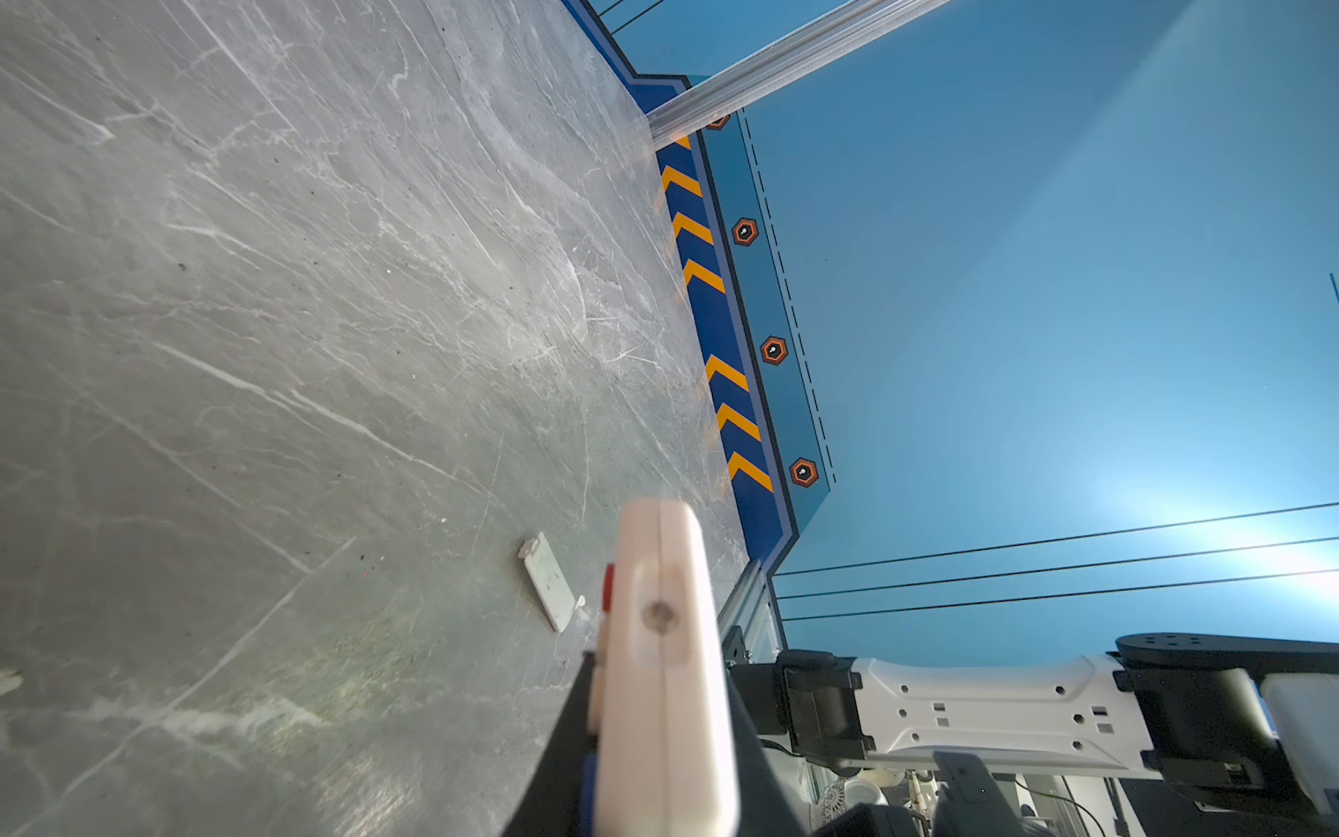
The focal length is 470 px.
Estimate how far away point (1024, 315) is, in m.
0.655
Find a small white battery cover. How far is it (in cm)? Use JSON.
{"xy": [549, 591], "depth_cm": 29.1}
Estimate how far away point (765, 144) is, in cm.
79.0
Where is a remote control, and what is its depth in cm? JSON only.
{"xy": [664, 653], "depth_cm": 6.0}
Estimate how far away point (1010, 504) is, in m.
0.669
